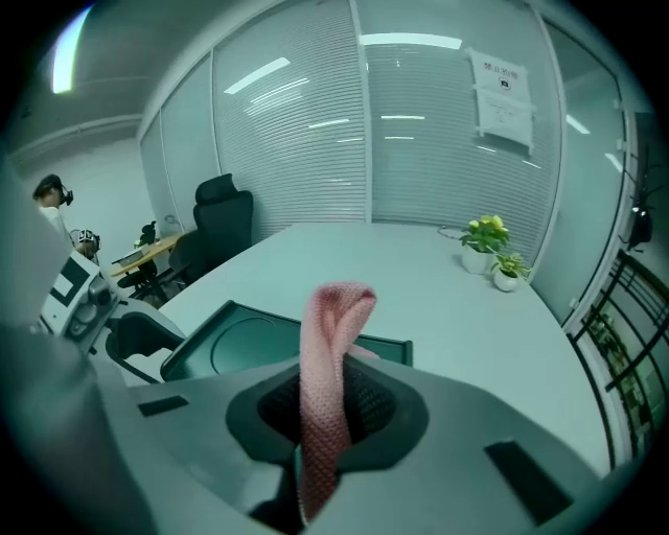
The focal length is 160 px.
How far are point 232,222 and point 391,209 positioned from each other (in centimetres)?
97.7

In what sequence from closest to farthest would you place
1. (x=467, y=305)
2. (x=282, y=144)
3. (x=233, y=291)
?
(x=467, y=305), (x=233, y=291), (x=282, y=144)

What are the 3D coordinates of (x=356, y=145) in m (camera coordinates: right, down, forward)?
(0.108, -0.602, 0.635)

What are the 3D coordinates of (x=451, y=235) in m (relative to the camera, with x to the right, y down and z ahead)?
(0.502, -0.154, 0.581)

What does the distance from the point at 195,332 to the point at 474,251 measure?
1.819ft

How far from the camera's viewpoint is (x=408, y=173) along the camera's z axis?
24.96 inches

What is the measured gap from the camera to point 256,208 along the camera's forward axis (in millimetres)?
976

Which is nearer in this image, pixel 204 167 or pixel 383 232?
pixel 383 232

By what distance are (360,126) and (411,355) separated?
0.88m

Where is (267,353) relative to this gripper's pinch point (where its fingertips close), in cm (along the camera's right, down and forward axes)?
(-6.1, 3.1, 3.7)

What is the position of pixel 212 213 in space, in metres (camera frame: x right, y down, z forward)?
(-0.833, -0.396, 0.890)

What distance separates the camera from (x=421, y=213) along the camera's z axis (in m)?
0.70

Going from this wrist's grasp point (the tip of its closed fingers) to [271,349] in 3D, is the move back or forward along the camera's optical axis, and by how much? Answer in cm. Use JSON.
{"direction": "forward", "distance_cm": 4.1}

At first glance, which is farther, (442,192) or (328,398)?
(442,192)

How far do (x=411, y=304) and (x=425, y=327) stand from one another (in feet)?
0.18

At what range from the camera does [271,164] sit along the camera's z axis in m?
0.80

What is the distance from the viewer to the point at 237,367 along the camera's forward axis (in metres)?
0.13

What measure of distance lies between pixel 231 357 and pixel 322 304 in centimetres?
12.8

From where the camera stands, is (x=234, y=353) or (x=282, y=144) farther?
(x=282, y=144)

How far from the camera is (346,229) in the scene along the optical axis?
721 millimetres

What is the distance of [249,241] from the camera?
3.323 ft

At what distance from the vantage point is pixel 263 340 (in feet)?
0.52

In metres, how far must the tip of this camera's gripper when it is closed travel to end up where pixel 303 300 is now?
0.21

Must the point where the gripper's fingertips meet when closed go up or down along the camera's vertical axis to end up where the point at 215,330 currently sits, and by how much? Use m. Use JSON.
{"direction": "down", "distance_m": 0.023}

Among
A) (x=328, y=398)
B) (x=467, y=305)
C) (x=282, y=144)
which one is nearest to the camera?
(x=328, y=398)

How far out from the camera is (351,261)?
1.428 ft
